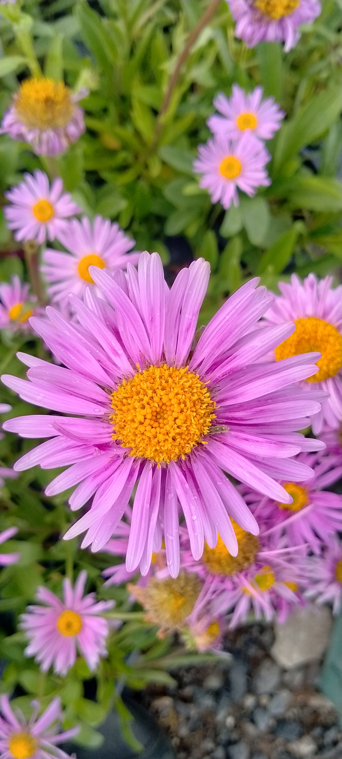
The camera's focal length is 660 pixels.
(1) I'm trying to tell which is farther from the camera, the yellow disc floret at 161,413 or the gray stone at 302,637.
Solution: The gray stone.
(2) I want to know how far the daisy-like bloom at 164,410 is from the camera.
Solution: About 10.0 cm.
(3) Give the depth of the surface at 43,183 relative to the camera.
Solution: About 15.5 cm.
